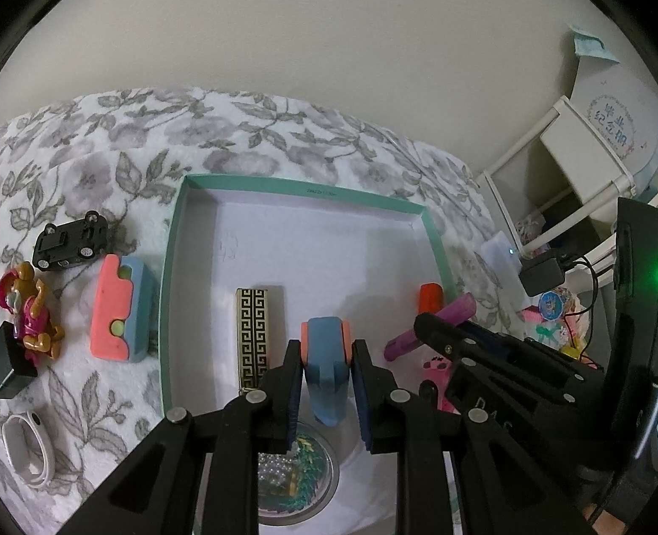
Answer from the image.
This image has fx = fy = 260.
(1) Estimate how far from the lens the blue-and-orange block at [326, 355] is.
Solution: roughly 10.4 centimeters
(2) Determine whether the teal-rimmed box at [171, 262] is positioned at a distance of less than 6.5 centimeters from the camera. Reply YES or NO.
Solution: NO
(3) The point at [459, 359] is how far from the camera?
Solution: roughly 9.9 centimeters
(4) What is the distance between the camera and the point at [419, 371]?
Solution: roughly 19.9 centimeters
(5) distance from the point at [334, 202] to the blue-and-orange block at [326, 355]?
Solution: roughly 15.4 centimeters
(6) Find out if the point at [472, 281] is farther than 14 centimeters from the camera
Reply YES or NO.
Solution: YES
